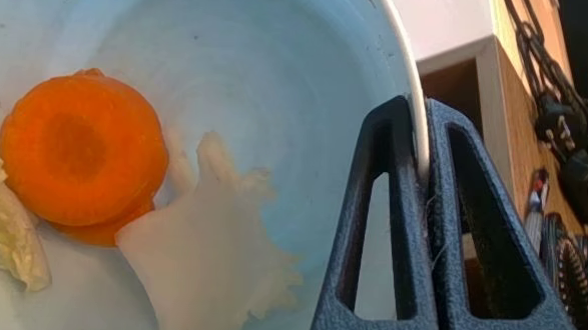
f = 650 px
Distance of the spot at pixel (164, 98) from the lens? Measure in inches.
6.7 in

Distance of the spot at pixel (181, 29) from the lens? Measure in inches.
6.5 in

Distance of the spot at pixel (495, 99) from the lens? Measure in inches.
17.5 in

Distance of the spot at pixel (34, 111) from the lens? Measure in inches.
6.4 in

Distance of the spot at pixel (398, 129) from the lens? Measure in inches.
4.3 in

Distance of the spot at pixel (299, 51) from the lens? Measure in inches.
6.1 in

